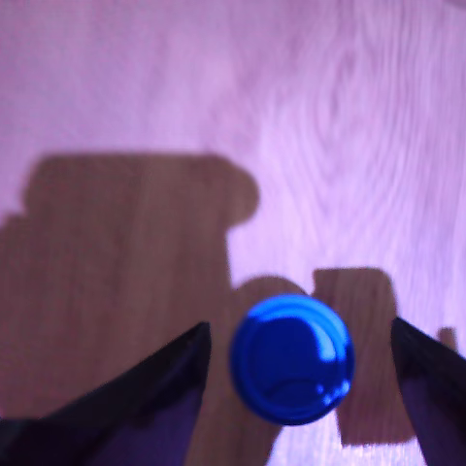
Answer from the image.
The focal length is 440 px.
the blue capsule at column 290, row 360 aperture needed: 3.7 centimetres
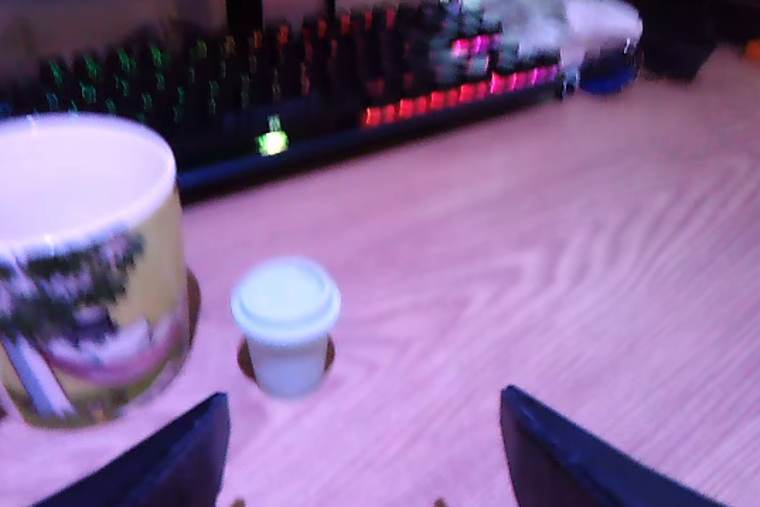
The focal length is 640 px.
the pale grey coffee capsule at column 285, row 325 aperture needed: 3.5 centimetres
